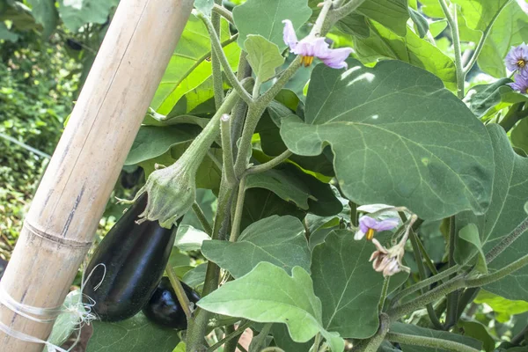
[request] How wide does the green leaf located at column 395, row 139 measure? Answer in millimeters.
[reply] 121 mm
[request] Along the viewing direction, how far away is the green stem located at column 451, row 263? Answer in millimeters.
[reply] 951 mm
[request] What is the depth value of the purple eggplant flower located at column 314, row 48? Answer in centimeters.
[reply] 70.8 cm
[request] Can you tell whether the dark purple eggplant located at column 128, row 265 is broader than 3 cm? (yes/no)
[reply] Yes
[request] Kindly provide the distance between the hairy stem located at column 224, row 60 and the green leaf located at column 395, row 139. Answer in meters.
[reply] 0.158 m
